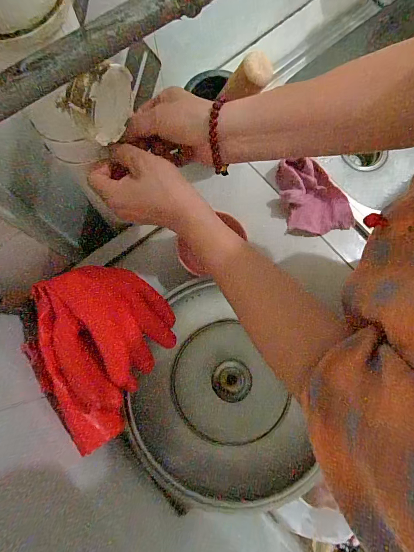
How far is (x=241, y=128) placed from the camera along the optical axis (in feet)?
0.997

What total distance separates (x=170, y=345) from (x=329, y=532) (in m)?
0.266

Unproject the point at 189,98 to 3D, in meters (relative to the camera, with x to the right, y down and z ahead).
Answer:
(-0.017, -0.176, 0.323)

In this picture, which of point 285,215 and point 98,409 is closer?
point 98,409

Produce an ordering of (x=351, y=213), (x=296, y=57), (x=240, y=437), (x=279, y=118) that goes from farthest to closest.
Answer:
(x=296, y=57) > (x=351, y=213) > (x=240, y=437) > (x=279, y=118)

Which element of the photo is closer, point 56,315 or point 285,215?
point 56,315

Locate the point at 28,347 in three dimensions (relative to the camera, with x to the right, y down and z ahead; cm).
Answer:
(-21.2, 8.5, 38.8)

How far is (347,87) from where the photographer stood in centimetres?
28.2

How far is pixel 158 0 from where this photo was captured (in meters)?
0.208

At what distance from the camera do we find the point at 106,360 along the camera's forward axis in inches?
16.12

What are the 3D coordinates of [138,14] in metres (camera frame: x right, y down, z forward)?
(-0.043, -0.165, 0.205)

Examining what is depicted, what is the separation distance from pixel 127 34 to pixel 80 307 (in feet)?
1.010

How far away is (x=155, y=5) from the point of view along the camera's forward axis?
8.16 inches

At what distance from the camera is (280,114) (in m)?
0.297

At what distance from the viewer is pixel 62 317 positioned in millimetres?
408

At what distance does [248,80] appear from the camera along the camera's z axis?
0.397m

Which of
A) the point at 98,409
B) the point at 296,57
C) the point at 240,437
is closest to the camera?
the point at 98,409

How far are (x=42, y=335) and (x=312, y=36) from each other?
708 millimetres

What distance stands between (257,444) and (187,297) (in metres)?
0.215

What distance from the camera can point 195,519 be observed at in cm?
34.4

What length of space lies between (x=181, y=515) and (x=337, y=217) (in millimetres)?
459

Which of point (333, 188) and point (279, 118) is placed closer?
point (279, 118)

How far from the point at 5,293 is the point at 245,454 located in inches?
14.26
